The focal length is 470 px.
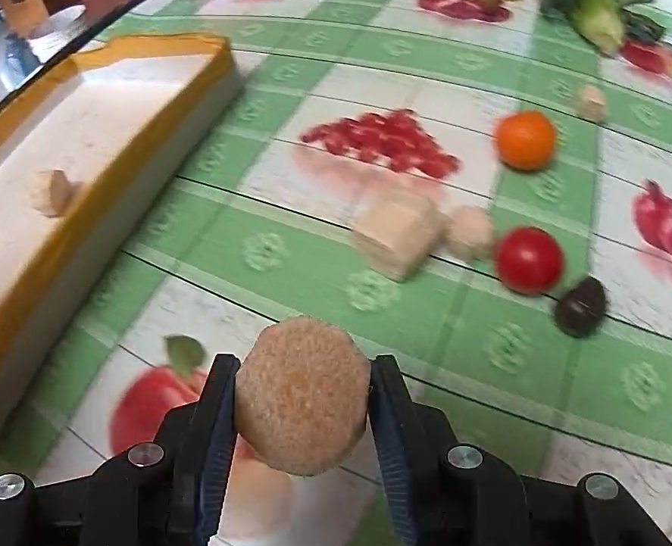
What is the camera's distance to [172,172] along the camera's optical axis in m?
0.261

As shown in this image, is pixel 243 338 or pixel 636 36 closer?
pixel 243 338

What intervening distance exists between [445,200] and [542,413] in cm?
11.9

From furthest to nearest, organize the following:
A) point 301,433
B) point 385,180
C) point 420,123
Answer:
point 420,123
point 385,180
point 301,433

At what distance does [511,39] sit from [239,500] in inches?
14.44

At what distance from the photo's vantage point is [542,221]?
0.735 ft

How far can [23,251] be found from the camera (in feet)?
0.812

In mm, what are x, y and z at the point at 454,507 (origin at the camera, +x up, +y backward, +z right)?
(-41, -73, 21)

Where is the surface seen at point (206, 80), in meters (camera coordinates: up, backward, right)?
(0.119, -0.264, -0.079)

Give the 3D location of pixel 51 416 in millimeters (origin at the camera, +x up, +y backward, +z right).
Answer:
(-72, -186, -135)

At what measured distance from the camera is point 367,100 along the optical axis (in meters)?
0.290

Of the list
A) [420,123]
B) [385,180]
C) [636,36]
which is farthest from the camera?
[636,36]

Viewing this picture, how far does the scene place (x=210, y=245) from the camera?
235 mm

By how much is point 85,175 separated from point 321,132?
6.45 inches

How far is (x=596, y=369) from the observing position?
0.179 m

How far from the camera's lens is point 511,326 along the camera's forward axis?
196 millimetres

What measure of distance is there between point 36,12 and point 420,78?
7.369ft

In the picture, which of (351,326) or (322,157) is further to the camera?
(322,157)

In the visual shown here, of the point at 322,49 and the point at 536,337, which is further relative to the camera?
the point at 322,49

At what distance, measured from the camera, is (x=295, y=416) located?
103 mm

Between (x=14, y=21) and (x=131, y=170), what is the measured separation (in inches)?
96.48

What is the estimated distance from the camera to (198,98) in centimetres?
26.2

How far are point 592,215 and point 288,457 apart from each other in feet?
0.673
